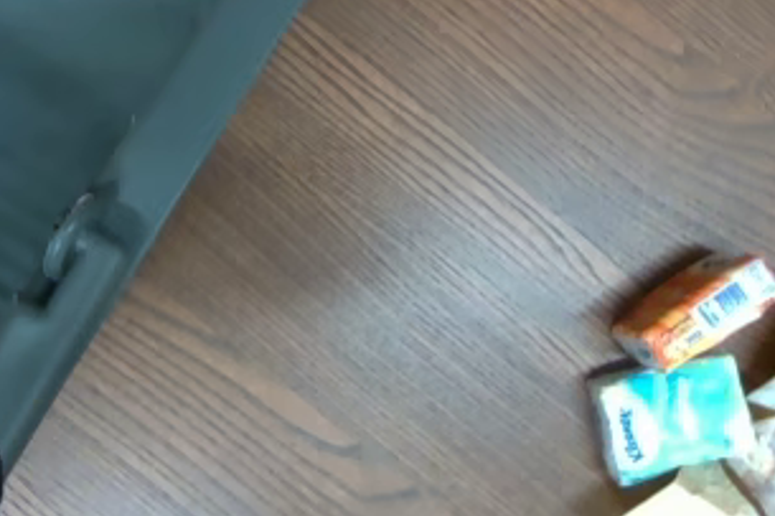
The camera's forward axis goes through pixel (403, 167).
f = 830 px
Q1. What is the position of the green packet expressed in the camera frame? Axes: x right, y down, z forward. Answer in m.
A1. (0.139, 0.127, 0.425)

